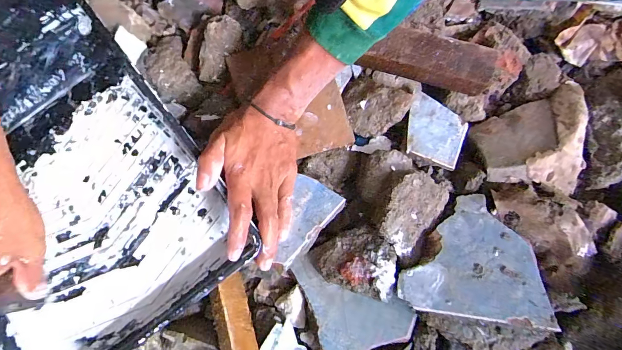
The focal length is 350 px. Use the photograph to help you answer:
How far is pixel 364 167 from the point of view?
40.1cm

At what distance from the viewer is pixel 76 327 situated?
0.37m

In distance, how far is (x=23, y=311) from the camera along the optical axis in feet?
1.20

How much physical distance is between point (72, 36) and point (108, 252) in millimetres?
259

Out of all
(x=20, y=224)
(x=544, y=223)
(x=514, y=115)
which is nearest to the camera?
(x=20, y=224)

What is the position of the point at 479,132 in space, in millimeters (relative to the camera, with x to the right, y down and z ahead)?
(195, -49, 402)

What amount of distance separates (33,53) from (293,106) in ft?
1.04

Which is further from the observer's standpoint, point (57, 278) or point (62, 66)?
point (62, 66)

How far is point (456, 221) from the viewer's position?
363mm

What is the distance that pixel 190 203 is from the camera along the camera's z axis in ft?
1.21

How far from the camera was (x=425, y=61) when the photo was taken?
0.38 m

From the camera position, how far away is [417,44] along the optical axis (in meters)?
0.39

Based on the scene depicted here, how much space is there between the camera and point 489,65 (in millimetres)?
377

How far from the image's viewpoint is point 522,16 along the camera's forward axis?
1.360 ft

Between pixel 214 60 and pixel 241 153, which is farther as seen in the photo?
pixel 214 60

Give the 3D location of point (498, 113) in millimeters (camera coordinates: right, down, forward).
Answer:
(222, -73, 412)

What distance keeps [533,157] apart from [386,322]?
8.88 inches

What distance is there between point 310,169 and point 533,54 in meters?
0.30

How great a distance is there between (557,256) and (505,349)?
0.11 metres

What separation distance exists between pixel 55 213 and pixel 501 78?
1.695ft

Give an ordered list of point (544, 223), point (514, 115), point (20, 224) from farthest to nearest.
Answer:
1. point (514, 115)
2. point (544, 223)
3. point (20, 224)

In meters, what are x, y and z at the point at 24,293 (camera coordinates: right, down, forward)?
(-0.268, 0.110, 0.325)
